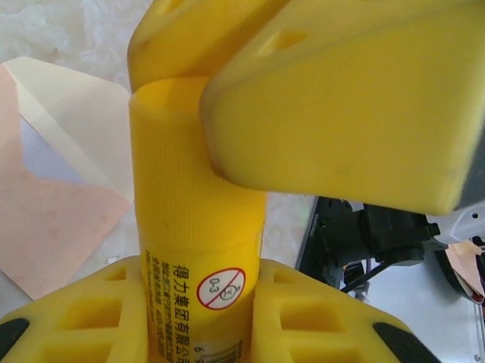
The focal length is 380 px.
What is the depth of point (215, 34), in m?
0.063
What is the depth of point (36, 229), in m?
0.277
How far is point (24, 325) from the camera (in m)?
0.062
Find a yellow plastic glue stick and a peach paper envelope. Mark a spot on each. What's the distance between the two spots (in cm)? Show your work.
Yellow plastic glue stick: pixel (199, 222), depth ≈ 6.1 cm
Peach paper envelope: pixel (17, 153), depth ≈ 28.8 cm
Difference across the image ≈ 13.9 cm
Depth difference = 28.8 - 6.1 = 22.7 cm
Straight-line distance = sqrt(difference across the image^2 + depth difference^2) = sqrt(13.9^2 + 22.7^2) = 26.6 cm
